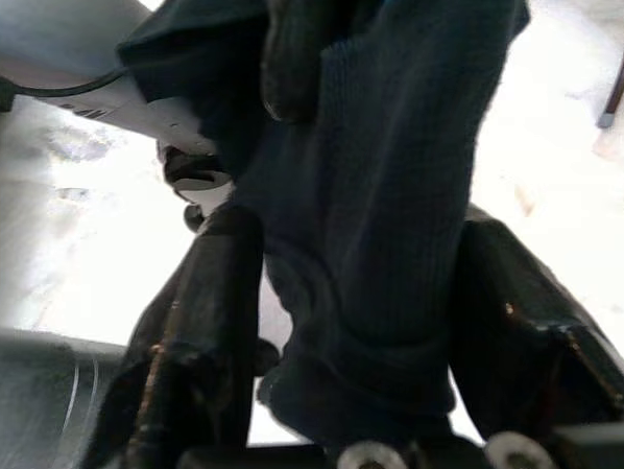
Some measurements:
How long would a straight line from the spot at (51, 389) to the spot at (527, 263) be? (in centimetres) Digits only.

23

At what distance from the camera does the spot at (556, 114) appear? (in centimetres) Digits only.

85

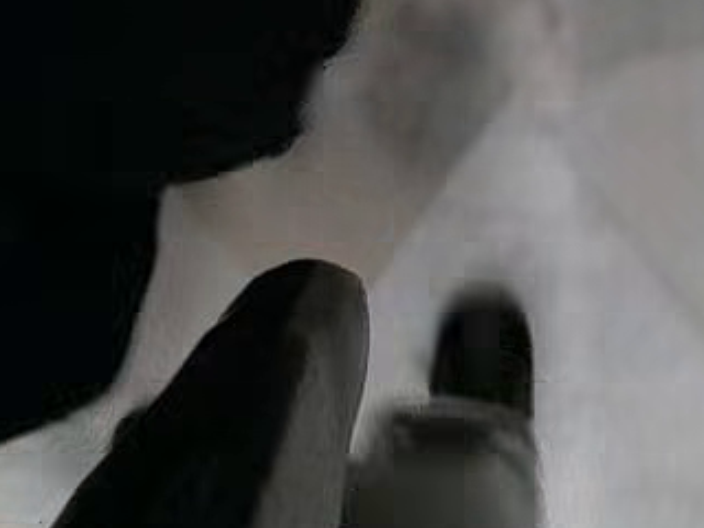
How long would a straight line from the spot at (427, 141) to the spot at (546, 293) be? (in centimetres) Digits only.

13

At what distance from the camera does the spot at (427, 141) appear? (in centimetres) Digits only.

60

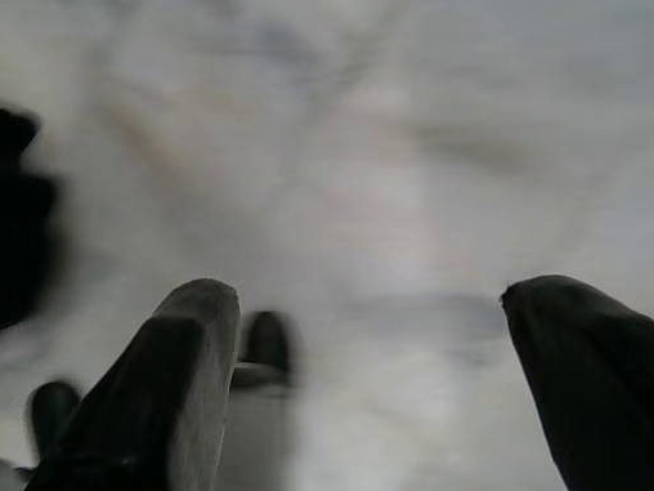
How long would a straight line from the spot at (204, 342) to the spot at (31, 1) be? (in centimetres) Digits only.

82

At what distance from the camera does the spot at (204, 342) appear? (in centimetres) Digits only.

7

